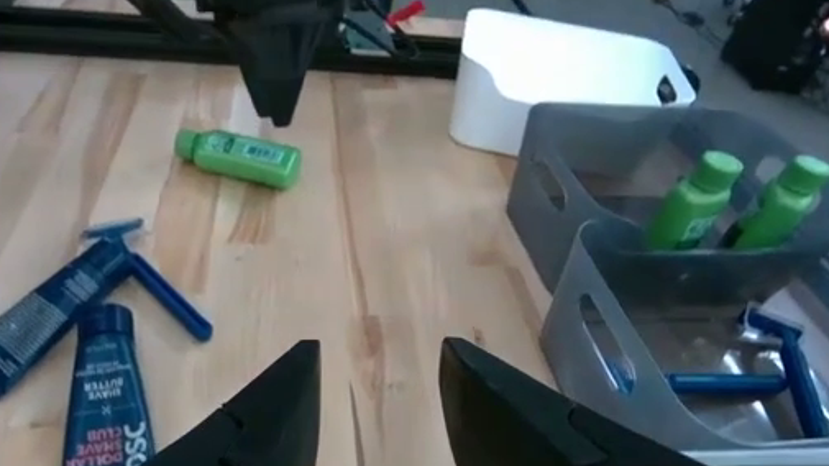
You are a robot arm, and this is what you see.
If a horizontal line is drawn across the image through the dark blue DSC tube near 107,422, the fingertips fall above it.
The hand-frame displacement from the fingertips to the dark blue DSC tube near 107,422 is 0.12 meters left, 0.10 meters down and 0.12 meters forward.
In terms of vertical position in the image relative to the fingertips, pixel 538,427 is further down.
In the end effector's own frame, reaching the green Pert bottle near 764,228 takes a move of 0.27 meters right, 0.04 meters down and 0.24 meters forward.
